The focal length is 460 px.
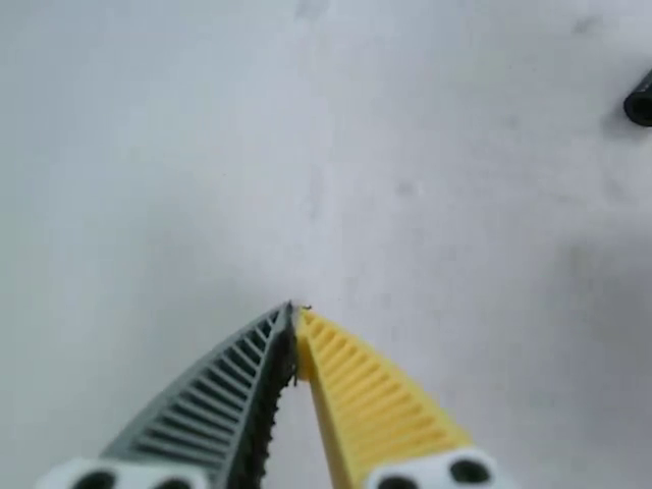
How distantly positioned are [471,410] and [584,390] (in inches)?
1.45

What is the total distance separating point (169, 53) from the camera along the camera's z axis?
24.1cm

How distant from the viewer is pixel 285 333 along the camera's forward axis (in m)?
0.120

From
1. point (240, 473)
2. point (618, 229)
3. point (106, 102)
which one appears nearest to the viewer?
point (240, 473)

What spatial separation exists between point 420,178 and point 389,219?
0.022 meters

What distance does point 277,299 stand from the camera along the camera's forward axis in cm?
18.3

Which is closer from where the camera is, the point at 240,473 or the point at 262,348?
the point at 240,473

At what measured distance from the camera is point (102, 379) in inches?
7.37

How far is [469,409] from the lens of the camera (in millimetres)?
157

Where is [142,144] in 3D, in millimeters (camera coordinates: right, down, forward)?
(-85, -46, 225)

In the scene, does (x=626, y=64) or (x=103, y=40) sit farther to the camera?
(x=103, y=40)

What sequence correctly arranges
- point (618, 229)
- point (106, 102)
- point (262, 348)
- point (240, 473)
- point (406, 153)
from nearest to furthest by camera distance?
point (240, 473)
point (262, 348)
point (618, 229)
point (406, 153)
point (106, 102)

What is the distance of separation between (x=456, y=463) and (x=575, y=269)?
115mm

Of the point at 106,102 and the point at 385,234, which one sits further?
the point at 106,102

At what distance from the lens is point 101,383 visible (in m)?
0.187

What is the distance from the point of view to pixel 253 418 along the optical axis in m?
0.090

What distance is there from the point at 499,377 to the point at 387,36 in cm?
15.7

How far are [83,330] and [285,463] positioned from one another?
103 millimetres

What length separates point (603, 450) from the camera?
0.476 ft

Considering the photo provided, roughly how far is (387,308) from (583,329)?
6.6 centimetres

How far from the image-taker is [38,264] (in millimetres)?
213

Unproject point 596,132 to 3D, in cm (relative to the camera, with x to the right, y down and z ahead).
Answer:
(10.9, -4.1, 18.2)

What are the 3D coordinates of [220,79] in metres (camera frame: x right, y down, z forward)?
(-0.048, -0.078, 0.228)
